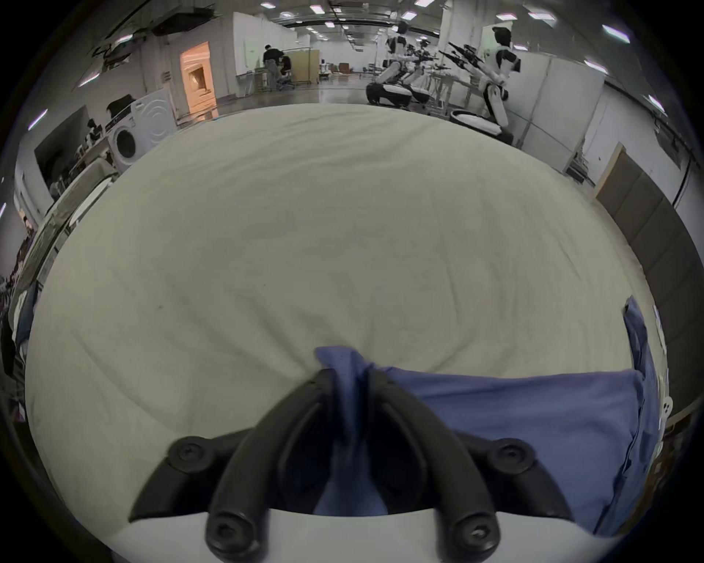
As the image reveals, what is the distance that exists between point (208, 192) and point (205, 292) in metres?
0.14

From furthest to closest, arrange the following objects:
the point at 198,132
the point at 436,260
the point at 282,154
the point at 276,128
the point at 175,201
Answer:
the point at 198,132 > the point at 276,128 > the point at 282,154 > the point at 175,201 > the point at 436,260

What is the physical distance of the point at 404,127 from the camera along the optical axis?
34.6 cm

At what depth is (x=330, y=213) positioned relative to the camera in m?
0.17

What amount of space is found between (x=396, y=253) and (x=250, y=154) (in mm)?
263

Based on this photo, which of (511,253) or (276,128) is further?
(276,128)

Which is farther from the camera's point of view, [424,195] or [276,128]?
[276,128]

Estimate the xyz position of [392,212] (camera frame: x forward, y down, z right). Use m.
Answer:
(0.172, -0.061, 0.034)

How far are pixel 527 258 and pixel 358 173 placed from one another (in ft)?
0.64

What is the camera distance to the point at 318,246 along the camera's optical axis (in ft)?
0.47

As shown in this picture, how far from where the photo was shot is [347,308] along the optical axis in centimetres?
12.1

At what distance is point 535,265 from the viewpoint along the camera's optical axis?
0.15m

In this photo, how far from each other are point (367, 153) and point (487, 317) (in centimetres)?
24.3

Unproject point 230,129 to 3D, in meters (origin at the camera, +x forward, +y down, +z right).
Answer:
(0.350, -0.364, -0.288)

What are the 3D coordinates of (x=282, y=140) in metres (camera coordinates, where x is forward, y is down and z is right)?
(0.271, -0.226, -0.112)

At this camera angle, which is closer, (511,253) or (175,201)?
(511,253)

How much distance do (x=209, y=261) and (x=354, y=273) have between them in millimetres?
109

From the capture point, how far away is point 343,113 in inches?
15.56

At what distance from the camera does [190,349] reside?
98 mm

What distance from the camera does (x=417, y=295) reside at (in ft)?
0.41

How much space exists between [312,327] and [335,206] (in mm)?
107

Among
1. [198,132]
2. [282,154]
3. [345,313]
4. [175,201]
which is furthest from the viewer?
[198,132]

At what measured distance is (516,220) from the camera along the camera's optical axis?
0.19 metres
